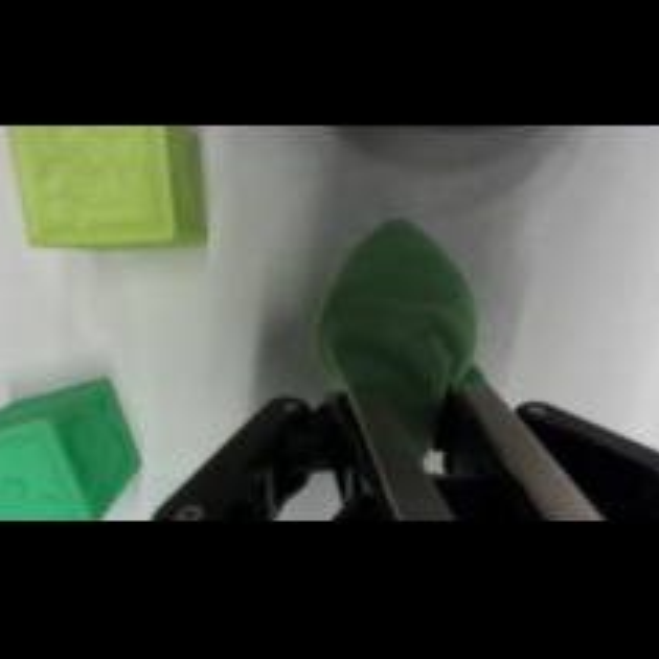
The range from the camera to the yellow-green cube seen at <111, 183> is 5.5 inches.
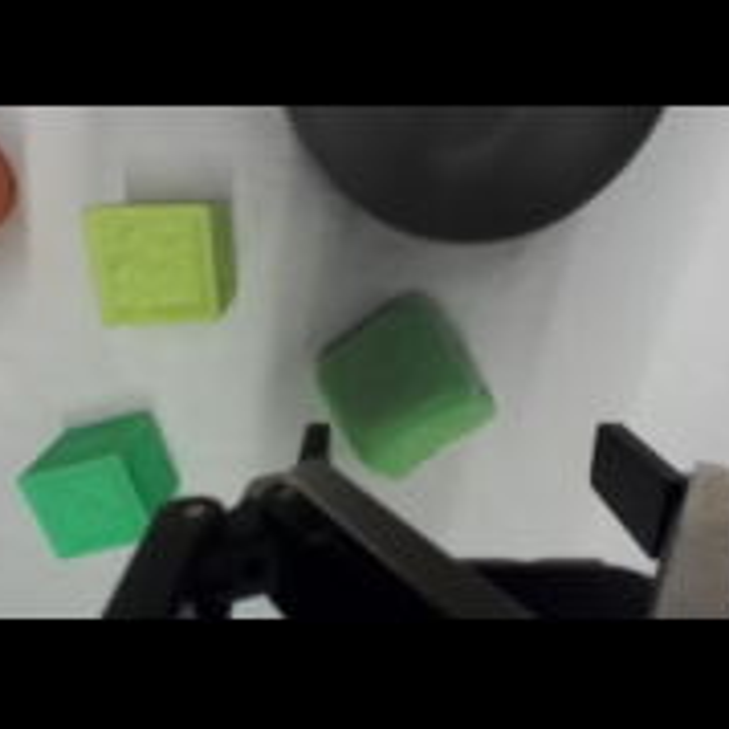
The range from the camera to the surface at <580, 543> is 14.4 inches.
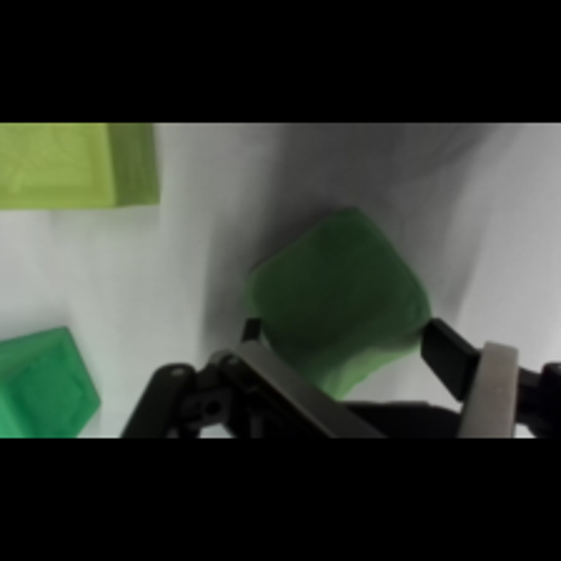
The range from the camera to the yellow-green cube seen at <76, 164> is 4.2 inches.
